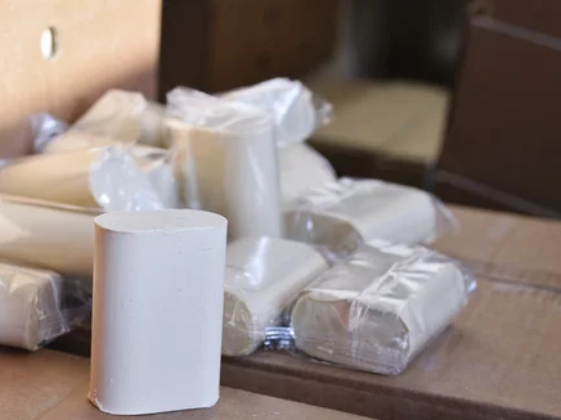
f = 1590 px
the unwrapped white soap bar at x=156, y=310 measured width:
5.8 centimetres.
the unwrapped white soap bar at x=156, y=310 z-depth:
72.9 centimetres.
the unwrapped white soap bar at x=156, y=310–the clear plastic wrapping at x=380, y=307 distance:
13.0 centimetres.
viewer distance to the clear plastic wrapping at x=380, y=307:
79.9 centimetres.
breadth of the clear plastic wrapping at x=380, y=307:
6.6 centimetres.
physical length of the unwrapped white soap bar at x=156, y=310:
9.4 centimetres.
